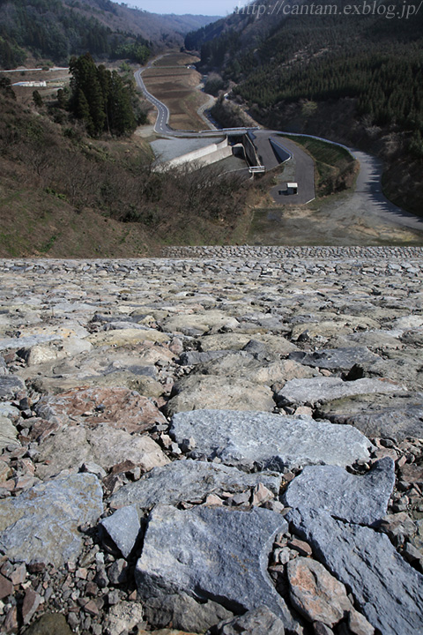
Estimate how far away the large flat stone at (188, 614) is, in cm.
160.0
